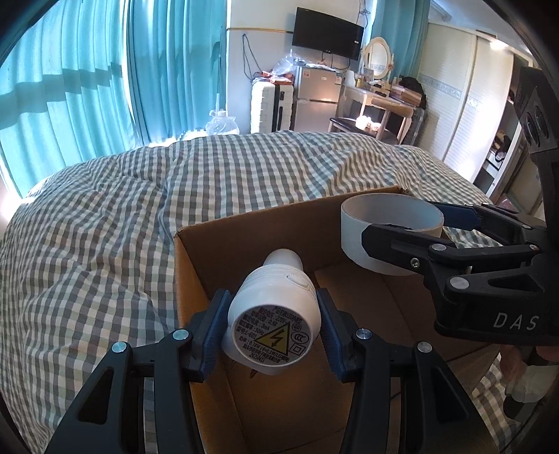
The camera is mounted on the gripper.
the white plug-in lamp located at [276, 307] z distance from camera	8cm
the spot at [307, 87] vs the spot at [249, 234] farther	the spot at [307, 87]
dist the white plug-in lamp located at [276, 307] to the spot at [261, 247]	11cm
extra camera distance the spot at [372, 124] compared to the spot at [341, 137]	91cm
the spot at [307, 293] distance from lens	9cm
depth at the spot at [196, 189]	31cm
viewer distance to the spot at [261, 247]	18cm
